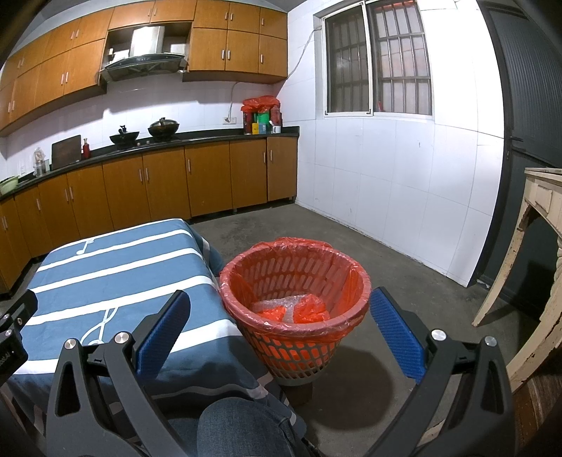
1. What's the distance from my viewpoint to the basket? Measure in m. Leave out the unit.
0.31
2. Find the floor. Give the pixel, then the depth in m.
[386, 253], 1.42m
